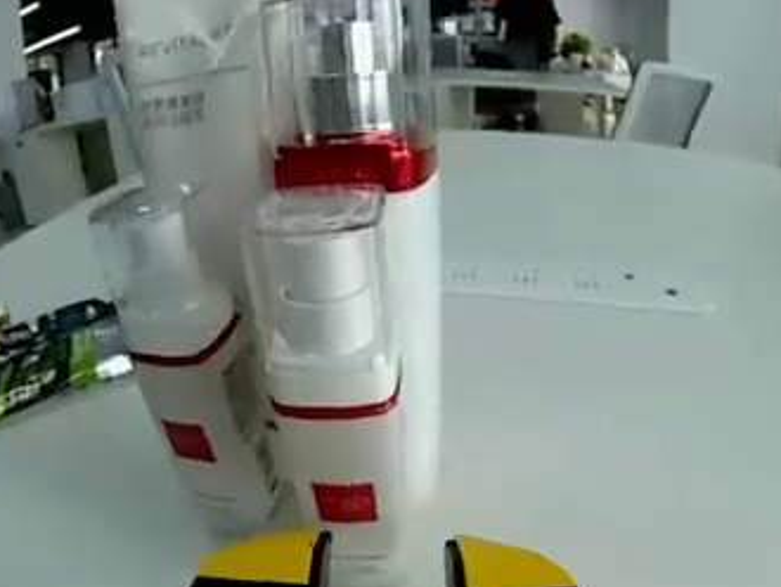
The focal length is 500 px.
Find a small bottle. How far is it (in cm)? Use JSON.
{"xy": [315, 256], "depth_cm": 9.6}
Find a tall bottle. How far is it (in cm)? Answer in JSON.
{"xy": [346, 46], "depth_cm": 10.6}
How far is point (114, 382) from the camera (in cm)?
24.8
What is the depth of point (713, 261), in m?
0.341
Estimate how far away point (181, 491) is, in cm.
18.3
